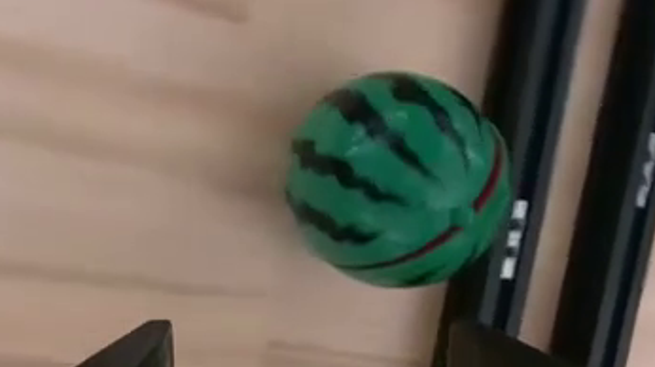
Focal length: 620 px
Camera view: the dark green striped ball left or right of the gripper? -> Pretty sure it's right.
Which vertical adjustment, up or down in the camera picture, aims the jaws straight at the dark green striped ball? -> Direction: up.
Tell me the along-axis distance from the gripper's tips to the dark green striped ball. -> Still 2.2 inches.
